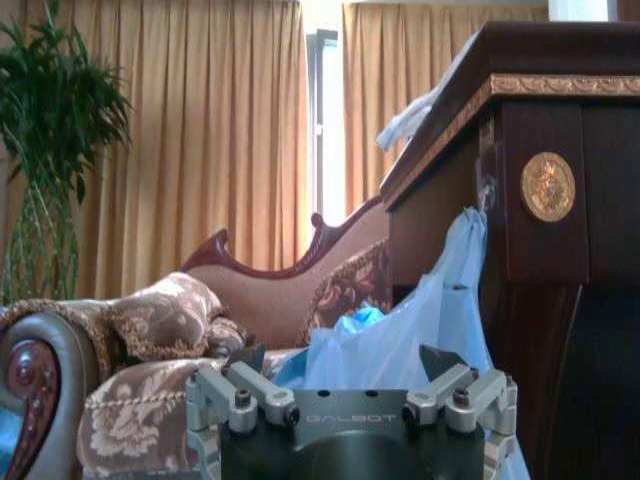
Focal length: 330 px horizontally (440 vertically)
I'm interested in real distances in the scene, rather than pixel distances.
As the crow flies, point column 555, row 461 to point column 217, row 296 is 1747 mm.
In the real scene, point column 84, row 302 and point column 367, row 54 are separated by 2428 mm, point to point.
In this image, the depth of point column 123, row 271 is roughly 2654 mm.
